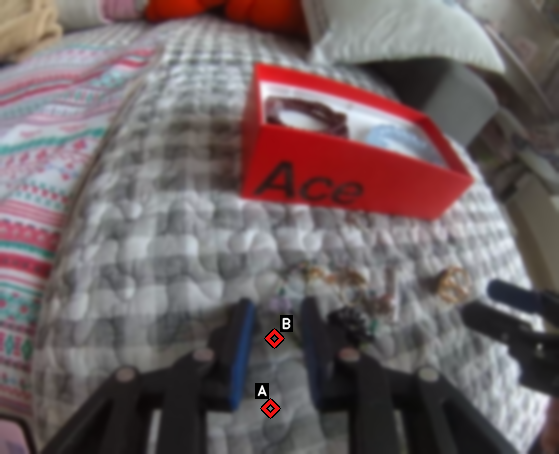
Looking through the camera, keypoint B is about 12 centimeters away.
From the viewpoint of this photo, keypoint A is 10 centimeters away.
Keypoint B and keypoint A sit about 4 centimeters from each other.
